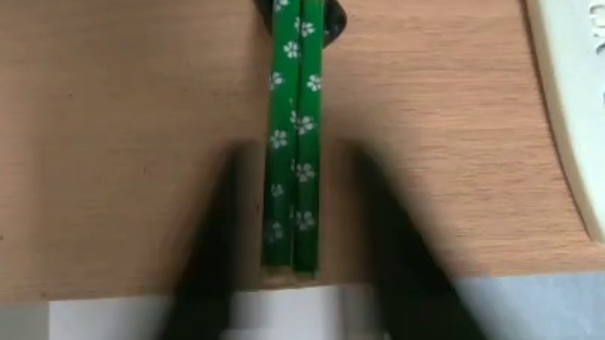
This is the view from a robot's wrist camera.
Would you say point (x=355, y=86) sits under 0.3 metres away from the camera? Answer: yes
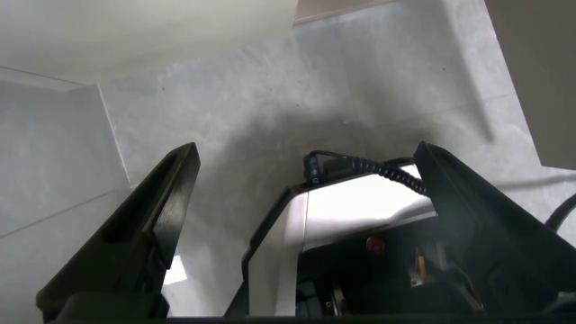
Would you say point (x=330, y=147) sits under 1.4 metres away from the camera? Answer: yes
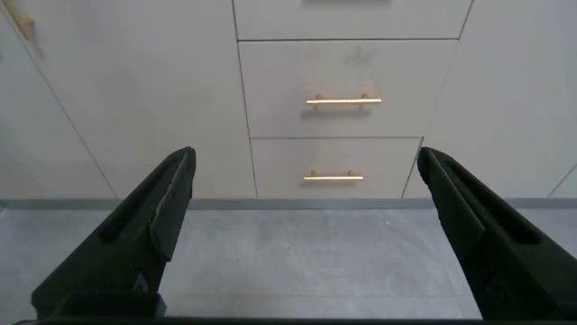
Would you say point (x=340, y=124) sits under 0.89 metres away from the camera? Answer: yes
